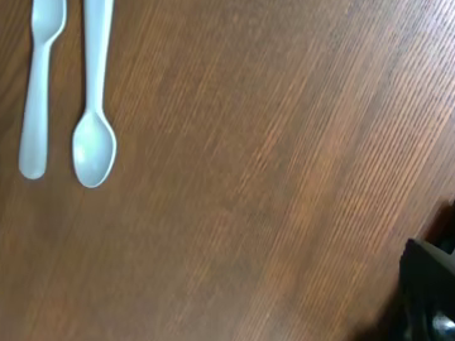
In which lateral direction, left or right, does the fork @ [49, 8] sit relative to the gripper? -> left
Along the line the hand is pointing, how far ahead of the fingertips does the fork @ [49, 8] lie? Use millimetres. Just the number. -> 227
